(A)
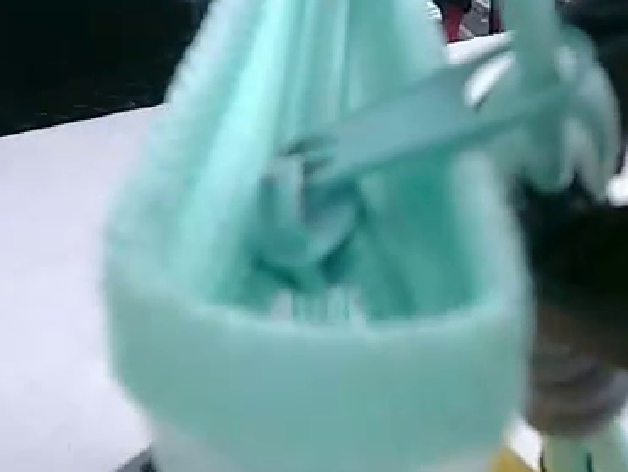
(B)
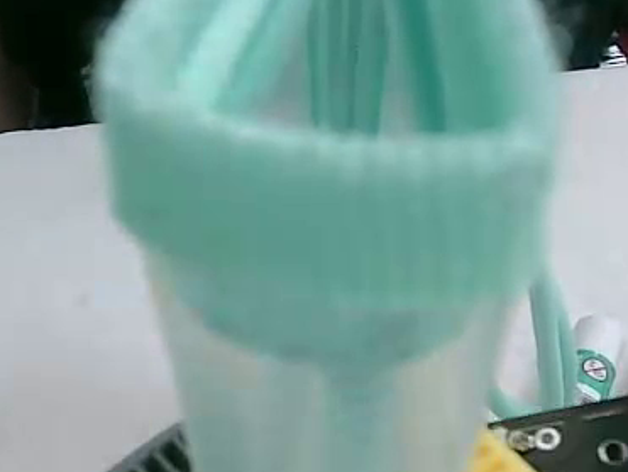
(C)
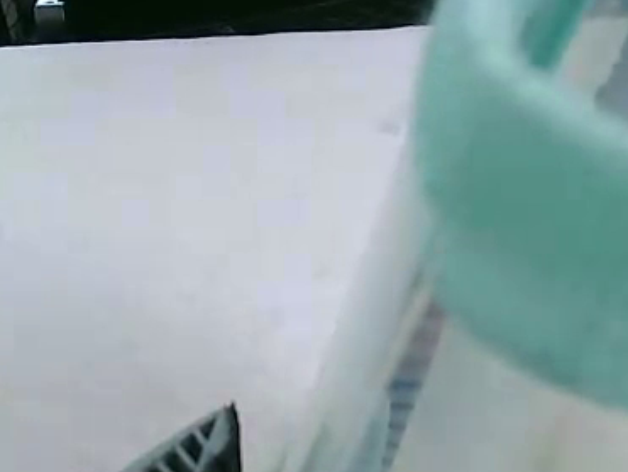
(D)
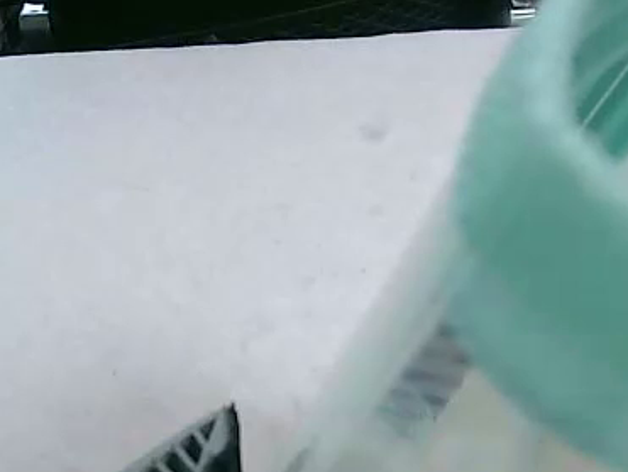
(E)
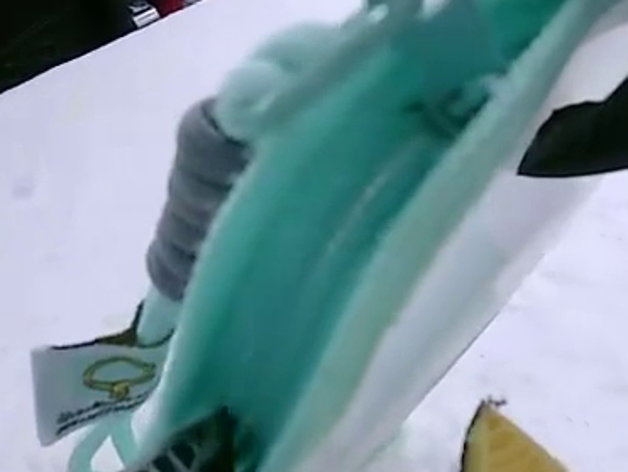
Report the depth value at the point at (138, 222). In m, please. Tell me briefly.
It's about 0.379 m away.
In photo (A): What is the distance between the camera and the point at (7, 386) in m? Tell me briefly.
It's roughly 0.316 m from the lens.
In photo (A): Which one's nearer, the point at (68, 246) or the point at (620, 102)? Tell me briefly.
The point at (620, 102) is nearer the lens.
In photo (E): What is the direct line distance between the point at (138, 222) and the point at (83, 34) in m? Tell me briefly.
~0.452 m
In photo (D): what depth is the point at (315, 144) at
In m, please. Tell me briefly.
Roughly 0.397 m.
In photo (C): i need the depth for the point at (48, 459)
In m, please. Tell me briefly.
Estimated at 0.253 m.
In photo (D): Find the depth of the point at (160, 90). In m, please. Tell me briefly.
Depth: 0.426 m.
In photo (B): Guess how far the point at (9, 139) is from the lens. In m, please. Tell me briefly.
Looks like 0.460 m.
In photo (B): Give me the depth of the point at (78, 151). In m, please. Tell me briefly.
It's 0.445 m away.
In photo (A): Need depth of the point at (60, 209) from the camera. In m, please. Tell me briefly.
Maybe 0.406 m.
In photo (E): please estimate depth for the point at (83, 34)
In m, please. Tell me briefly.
Around 0.763 m.
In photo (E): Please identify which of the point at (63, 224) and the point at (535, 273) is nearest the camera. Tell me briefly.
The point at (535, 273) is the nearer one.
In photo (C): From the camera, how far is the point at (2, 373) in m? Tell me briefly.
0.278 m, roughly.
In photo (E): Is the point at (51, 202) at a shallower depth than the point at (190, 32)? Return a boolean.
True
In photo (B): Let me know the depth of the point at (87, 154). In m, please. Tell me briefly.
Maybe 0.442 m.
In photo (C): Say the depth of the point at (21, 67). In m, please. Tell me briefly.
Looks like 0.429 m.
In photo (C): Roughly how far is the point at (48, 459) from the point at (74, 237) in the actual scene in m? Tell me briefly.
About 0.110 m.
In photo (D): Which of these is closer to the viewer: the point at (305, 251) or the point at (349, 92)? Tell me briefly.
The point at (305, 251) is the nearer one.
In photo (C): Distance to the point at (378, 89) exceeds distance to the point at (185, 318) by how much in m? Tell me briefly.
The gap is 0.128 m.
